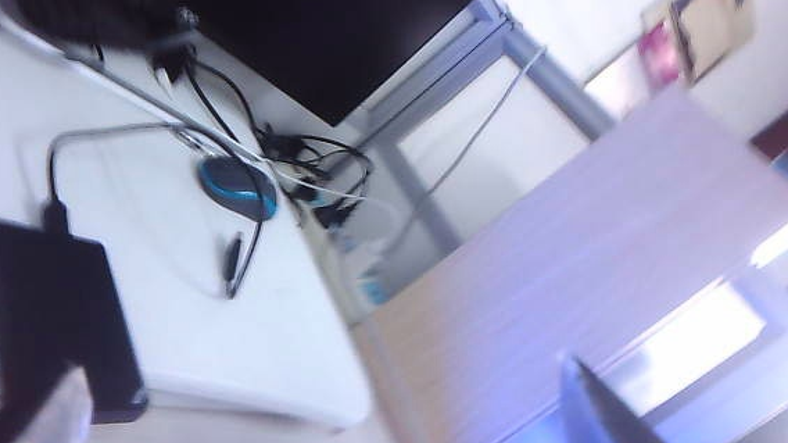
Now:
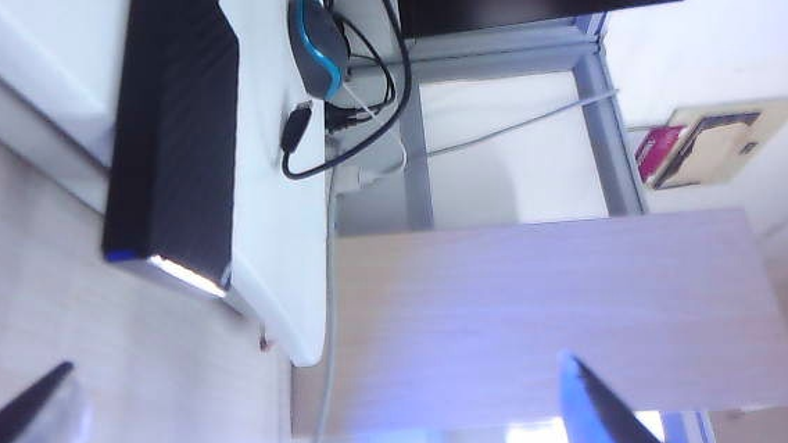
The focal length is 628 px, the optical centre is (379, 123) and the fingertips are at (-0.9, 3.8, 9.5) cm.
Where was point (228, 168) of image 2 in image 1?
[117, 329]
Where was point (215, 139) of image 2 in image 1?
[94, 316]
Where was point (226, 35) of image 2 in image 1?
[87, 249]
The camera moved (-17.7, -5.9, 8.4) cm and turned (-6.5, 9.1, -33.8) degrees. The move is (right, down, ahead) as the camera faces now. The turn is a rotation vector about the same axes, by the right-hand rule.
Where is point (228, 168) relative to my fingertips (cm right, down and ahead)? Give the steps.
In image 1: (117, 329)
Lens distortion: small
Corrected for the turn = (117, 329) rotated by (6.5, -9.1, 33.8) degrees = (-57, 50)
Parallax in x = -57 − 228 = -285 px
Pixels from centre = -57 − 379 = -436 px
Depth = (focal length × move right − pixels from centre × move ahead) ÷ parallax = (628 × (-17.7) − (-436) × 8.4) ÷ (-285) = (-11115.6 − (-3662.4)) ÷ (-285) = -7453.2 ÷ (-285) = 26.2 cm
Right of the camera = (x − centre x) × depth ÷ focal length = (228 − 379) × 26.2 ÷ 628 = -6.3 cm
Down from the camera = (y − centre y) × depth ÷ focal length = (168 − 123) × 26.2 ÷ 628 = 1.9 cm
Offset = (right, down, depth) − fingertips = (-6.3, 1.9, 26.2) − (-0.9, 3.8, 9.5) = (-5.4, -1.9, 16.7) cm
Between the fingers? no
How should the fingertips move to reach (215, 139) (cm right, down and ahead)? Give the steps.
In image 1: (94, 316)
Lens distortion: small
Corrected for the turn = (94, 316) rotated by (6.5, -9.1, 33.8) degrees = (-73, 24)
Parallax in x = -73 − 215 = -288 px
Pixels from centre = -73 − 379 = -452 px
Depth = (focal length × move right − pixels from centre × move ahead) ÷ parallax = (628 × (-17.7) − (-452) × 8.4) ÷ (-288) = (-11115.6 − (-3796.8)) ÷ (-288) = -7318.8 ÷ (-288) = 25.4 cm
Right of the camera = (x − centre x) × depth ÷ focal length = (215 − 379) × 25.4 ÷ 628 = -6.6 cm
Down from the camera = (y − centre y) × depth ÷ focal length = (139 − 123) × 25.4 ÷ 628 = 0.6 cm
Offset = (right, down, depth) − fingertips = (-6.6, 0.6, 25.4) − (-0.9, 3.8, 9.5) = (-5.7, -3.2, 15.9) cm
Between the fingers? no
